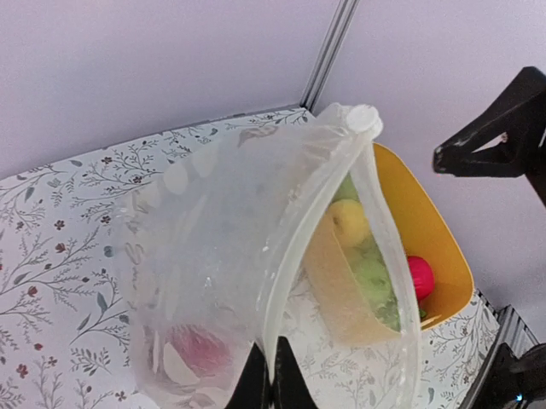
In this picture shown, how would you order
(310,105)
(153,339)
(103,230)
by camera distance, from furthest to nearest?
(310,105) → (103,230) → (153,339)

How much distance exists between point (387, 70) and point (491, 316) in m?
0.58

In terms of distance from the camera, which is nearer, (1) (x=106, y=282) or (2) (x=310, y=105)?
(1) (x=106, y=282)

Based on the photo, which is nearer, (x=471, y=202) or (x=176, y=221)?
(x=176, y=221)

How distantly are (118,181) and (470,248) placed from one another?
27.51 inches

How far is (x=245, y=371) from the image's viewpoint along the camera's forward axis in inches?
2.78

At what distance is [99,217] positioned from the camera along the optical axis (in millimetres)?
375

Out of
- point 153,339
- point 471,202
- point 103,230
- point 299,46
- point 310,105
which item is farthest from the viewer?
point 310,105

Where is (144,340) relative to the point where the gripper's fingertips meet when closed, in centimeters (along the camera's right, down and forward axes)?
(-14.4, 10.8, 19.2)

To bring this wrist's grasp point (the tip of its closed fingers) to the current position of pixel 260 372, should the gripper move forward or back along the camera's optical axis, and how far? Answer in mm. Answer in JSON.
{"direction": "back", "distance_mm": 24}

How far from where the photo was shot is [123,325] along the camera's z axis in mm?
296

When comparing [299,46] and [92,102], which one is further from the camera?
[299,46]

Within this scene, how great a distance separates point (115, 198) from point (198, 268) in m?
0.18

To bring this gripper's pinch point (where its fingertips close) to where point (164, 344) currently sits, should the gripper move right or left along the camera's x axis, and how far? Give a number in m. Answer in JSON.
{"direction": "left", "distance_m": 0.117}

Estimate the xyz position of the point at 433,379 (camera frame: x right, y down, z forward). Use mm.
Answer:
(252, 276, 341)

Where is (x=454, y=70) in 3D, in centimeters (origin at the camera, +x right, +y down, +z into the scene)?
(35.7, -25.3, 44.8)

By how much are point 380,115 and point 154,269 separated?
566 millimetres

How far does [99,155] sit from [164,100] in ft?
0.51

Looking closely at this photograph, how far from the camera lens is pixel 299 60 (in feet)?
2.07

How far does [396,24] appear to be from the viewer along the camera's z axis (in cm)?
50.4

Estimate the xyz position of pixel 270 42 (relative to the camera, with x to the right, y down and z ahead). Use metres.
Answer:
(0.002, -0.329, 0.542)

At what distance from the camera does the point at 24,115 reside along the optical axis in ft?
1.07

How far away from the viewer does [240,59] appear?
53.2cm

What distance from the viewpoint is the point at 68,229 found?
0.35 meters

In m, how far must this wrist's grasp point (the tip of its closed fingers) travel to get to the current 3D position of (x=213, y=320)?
0.24

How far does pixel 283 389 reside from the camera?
6.2cm

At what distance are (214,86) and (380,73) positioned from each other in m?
0.37
